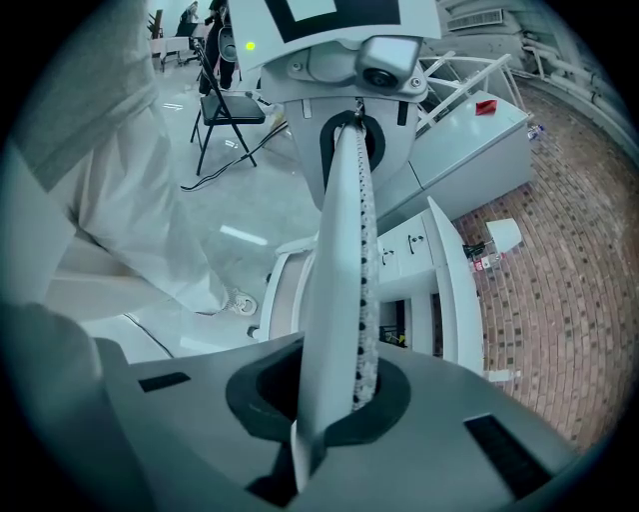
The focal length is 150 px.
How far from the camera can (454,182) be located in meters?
0.747

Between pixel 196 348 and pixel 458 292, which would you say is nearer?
pixel 458 292

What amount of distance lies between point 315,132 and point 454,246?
2.865 feet

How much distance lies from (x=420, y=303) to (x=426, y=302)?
0.048 m

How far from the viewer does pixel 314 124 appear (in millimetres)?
85

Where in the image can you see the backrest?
[240,107]

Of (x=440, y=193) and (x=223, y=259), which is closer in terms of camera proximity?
(x=223, y=259)

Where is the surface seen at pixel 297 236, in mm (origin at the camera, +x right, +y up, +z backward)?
(-175, 140, -1037)

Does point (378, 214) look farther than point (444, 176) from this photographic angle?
Yes

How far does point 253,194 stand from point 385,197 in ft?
3.405

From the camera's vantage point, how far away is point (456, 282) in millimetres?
479

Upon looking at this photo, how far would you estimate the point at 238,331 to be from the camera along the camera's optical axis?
674 mm

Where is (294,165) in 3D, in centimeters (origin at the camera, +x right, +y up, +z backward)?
(-26.1, 84.9, -126.7)

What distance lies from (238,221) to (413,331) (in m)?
1.397

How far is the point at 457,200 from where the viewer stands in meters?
0.864

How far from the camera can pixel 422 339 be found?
0.827 m

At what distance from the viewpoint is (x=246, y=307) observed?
0.708 meters

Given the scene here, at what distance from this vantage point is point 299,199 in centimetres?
115.5
